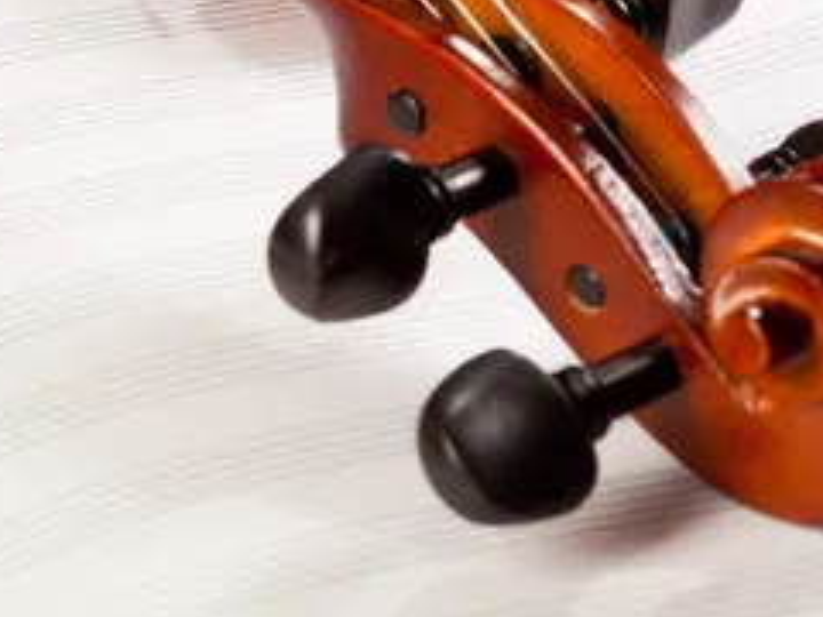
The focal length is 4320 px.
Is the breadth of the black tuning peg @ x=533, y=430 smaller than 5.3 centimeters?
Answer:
Yep
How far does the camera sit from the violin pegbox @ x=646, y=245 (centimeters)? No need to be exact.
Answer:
~55 centimeters
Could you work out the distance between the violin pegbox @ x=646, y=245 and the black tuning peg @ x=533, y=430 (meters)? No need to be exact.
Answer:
~0.03 meters
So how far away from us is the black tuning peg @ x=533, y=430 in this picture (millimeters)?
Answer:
~533 millimeters
